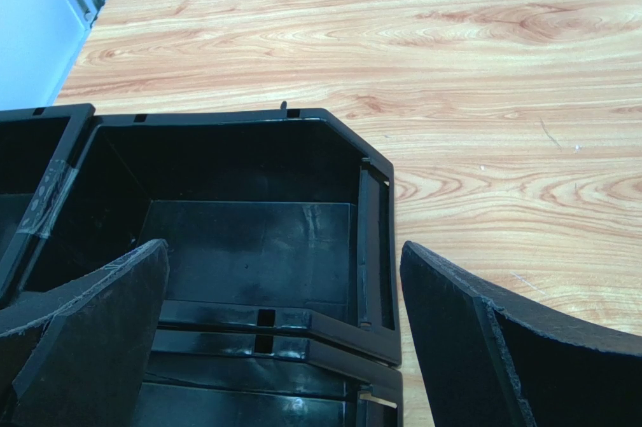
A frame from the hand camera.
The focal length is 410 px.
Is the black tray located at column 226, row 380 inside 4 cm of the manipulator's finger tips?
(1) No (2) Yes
(1)
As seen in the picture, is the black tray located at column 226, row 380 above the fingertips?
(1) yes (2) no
(2)
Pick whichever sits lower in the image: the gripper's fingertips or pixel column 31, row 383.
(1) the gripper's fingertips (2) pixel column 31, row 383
(2)
